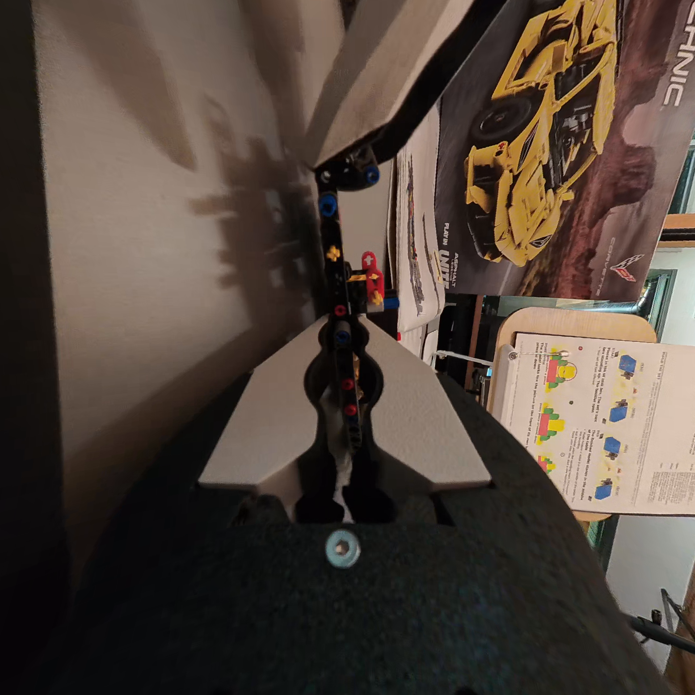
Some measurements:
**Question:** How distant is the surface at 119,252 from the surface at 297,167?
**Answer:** 0.091 m

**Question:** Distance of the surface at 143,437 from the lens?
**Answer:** 0.085 m

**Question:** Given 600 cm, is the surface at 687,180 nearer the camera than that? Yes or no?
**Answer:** yes

